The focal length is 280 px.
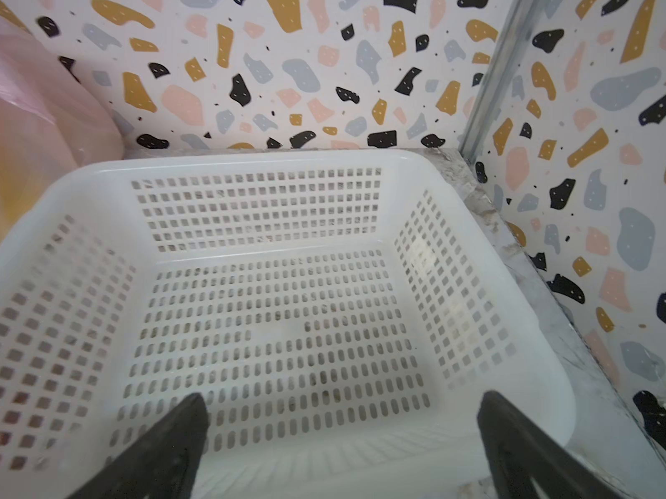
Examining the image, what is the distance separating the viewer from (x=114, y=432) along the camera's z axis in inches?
8.78

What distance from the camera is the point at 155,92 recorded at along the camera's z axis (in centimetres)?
43.2

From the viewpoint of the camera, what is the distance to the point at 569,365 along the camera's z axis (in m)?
0.264

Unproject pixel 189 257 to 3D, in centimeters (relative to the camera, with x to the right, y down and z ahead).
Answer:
(-16.0, 0.8, 32.0)

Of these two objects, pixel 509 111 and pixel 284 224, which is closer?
pixel 284 224

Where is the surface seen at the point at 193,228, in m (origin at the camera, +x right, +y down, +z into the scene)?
(-0.147, -0.021, 0.304)

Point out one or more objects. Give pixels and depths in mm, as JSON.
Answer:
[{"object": "white basket", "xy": [254, 160], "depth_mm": 279}]

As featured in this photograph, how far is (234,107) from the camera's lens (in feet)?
1.491

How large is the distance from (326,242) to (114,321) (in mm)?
213

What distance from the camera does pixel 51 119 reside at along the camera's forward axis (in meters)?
0.225

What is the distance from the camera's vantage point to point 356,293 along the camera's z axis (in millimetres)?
306

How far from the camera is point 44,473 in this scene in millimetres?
184

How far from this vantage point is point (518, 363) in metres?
0.173

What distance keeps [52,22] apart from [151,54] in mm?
107

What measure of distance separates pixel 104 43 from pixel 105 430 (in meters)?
0.439

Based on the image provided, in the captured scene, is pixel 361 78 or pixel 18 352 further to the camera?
pixel 361 78

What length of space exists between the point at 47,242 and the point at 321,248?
0.757 ft

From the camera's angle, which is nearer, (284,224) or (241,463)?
(241,463)
